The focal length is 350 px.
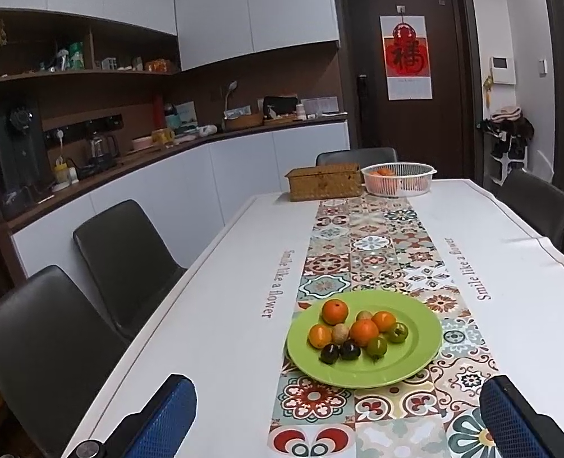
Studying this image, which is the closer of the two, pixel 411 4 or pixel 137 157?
pixel 137 157

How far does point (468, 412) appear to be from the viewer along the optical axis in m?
0.300

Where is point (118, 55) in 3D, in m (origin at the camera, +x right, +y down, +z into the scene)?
(-1.023, -1.075, 1.741)

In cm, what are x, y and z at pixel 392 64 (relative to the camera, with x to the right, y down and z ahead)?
(74.9, -123.8, 223.7)

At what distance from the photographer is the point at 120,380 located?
46.9 cm

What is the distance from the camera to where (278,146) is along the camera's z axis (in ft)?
7.019

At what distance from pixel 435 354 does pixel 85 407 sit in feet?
2.657

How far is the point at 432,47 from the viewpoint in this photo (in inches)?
83.89

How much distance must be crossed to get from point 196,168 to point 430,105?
170.0 centimetres

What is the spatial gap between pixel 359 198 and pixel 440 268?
56.8 centimetres

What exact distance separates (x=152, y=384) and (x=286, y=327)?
23.1cm

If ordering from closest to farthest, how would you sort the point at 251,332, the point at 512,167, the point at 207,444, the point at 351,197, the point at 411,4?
the point at 207,444, the point at 251,332, the point at 351,197, the point at 512,167, the point at 411,4

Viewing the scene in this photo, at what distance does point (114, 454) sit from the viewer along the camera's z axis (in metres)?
0.068

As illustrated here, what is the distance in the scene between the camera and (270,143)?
2.139 meters

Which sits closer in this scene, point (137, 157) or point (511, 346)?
point (511, 346)

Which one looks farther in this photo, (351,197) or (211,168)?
(211,168)

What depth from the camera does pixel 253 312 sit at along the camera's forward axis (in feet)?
1.947

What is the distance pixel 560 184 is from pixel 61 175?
8.625 ft

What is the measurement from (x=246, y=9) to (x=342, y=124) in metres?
0.987

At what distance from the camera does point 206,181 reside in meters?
2.103

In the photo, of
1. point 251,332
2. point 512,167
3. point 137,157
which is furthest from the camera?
point 512,167

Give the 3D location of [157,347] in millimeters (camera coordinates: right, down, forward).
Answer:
(-222, 195, 546)

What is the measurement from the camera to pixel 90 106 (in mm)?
1613
